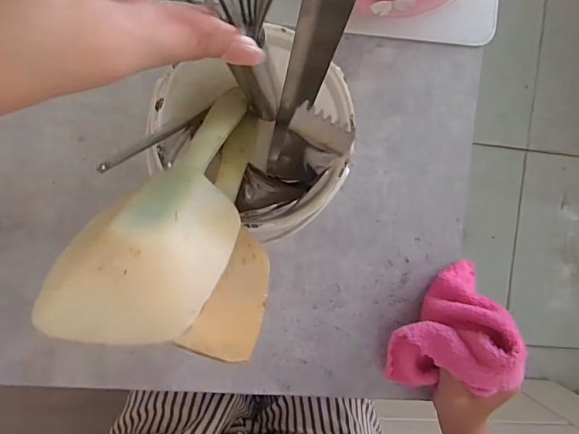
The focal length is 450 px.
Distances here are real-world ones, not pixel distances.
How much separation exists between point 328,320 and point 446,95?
0.745 ft

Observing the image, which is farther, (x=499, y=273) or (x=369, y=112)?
(x=499, y=273)

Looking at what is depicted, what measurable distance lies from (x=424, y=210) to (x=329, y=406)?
23.3 cm

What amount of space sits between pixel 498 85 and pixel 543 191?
24.0 cm

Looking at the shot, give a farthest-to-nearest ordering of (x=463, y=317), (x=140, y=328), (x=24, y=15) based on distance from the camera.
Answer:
(x=463, y=317)
(x=140, y=328)
(x=24, y=15)

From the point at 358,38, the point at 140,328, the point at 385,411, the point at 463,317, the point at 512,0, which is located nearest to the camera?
the point at 140,328

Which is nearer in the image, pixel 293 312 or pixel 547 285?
pixel 293 312

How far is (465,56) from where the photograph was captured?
1.335ft

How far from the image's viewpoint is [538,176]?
942 millimetres

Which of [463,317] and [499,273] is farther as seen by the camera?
[499,273]

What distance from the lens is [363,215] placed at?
1.318 ft

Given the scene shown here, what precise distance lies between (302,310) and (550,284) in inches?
32.18

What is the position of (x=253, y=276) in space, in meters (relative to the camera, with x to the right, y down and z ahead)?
(-0.016, 0.026, 0.199)

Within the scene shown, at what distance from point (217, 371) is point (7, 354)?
0.568ft

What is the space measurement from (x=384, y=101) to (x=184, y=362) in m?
0.29

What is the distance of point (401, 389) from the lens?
1.361 feet

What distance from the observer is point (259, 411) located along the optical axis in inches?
20.60

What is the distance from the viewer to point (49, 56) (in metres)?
0.11

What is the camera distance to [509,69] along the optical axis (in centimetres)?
93.9

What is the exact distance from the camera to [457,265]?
411mm

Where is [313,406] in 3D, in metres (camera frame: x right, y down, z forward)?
(0.025, 0.199, 0.476)

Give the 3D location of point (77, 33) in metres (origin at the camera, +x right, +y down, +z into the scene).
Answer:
(-0.052, -0.045, 0.110)

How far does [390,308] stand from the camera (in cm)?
41.1
